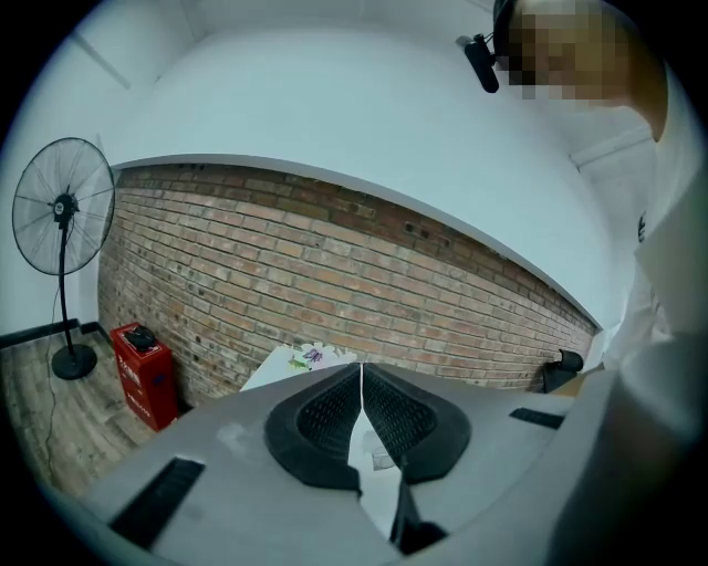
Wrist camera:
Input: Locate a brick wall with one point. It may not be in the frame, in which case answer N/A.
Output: x=331, y=265
